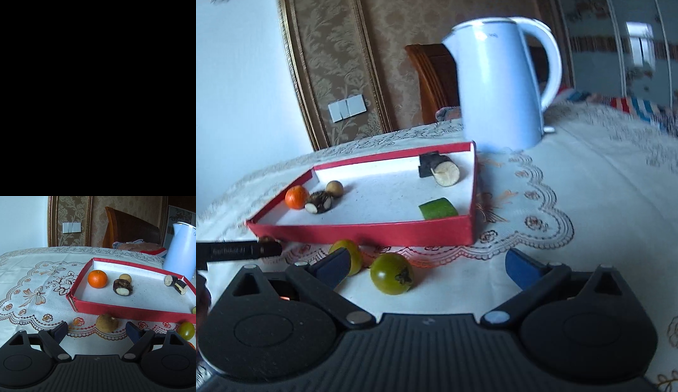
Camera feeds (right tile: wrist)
<question>I'm checking: point 250,200 further than 27 inches from the camera?
[A] Yes [B] No</question>
<answer>B</answer>
<question>How far into the scene is the white kettle at 501,84, counting from the camera?
[A] 13.5 inches [B] 8.1 inches</question>
<answer>A</answer>
<question>Distance of point 303,128 from the lens?
[A] 69.3 inches [B] 35.9 inches [C] 133.6 inches</question>
<answer>B</answer>
<question>Point 503,280 or point 442,237: which one is nearer the camera?
[A] point 503,280 [B] point 442,237</question>
<answer>A</answer>
<question>how far away is point 588,247 from the camera in this shot
[A] 4.0 inches [B] 6.6 inches</question>
<answer>B</answer>
<question>What is the distance between point 503,280 and the white kettle at 501,84, measured point to point?
[A] 12.1 inches [B] 5.5 inches</question>
<answer>A</answer>
